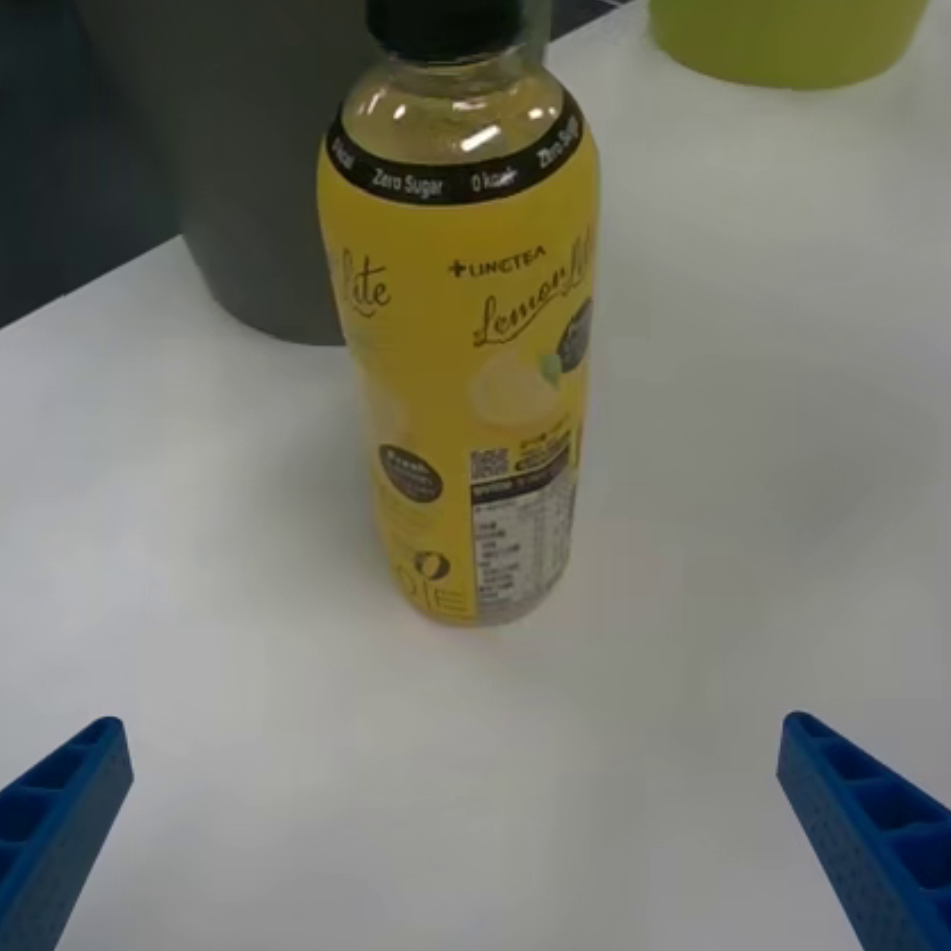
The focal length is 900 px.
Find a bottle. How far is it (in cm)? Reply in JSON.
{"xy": [458, 212], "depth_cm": 17.5}
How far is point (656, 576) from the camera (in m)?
0.31
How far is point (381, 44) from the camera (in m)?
0.17
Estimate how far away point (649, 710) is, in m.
0.28
